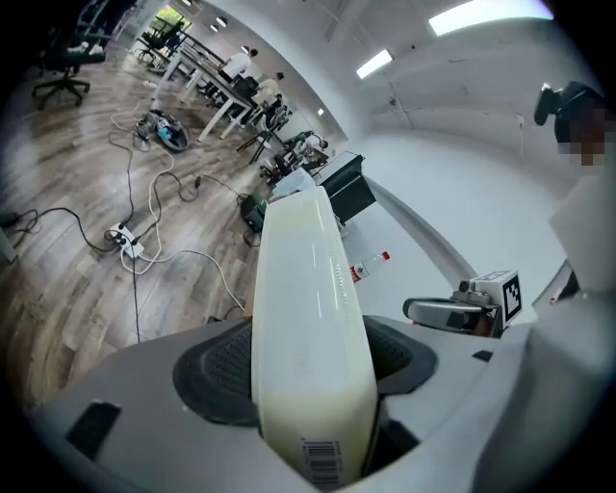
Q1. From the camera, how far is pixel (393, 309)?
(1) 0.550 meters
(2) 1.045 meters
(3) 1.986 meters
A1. 2

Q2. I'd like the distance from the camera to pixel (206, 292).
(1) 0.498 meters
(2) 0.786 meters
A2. 2

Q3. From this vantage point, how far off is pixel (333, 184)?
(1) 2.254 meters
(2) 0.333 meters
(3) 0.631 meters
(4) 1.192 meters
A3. 4

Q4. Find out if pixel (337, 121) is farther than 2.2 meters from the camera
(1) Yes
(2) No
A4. 1

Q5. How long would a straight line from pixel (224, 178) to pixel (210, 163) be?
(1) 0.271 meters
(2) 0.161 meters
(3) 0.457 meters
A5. 1

